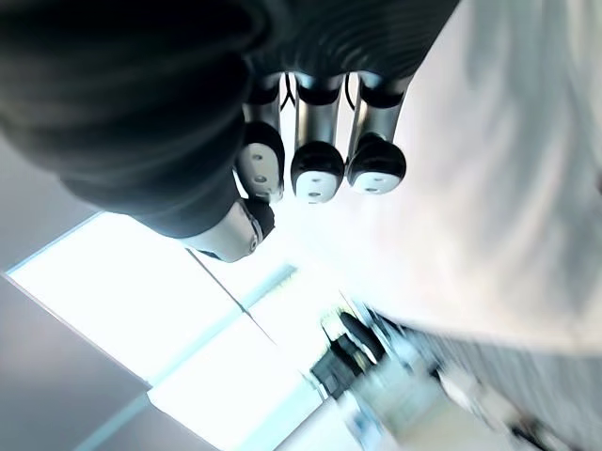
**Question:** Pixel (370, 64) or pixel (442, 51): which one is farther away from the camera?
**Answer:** pixel (442, 51)

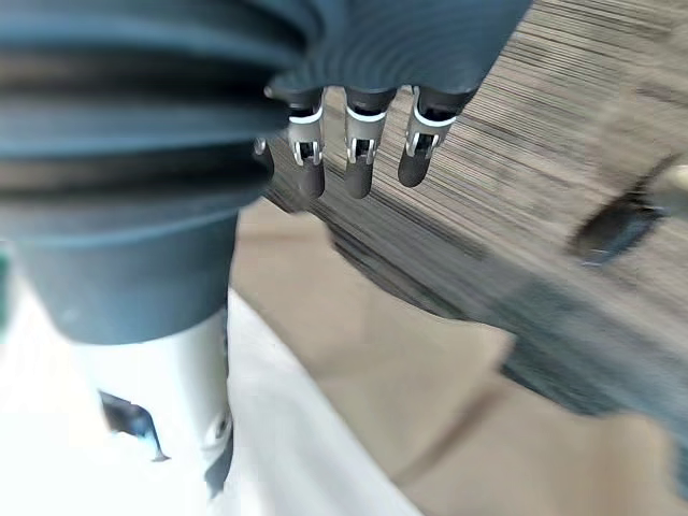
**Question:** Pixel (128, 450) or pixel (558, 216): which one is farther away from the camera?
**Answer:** pixel (558, 216)

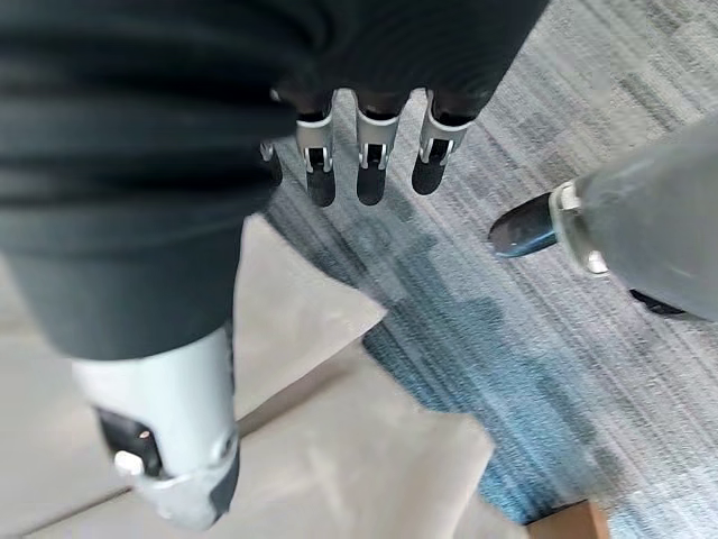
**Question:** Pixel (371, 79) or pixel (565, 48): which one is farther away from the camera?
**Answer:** pixel (565, 48)

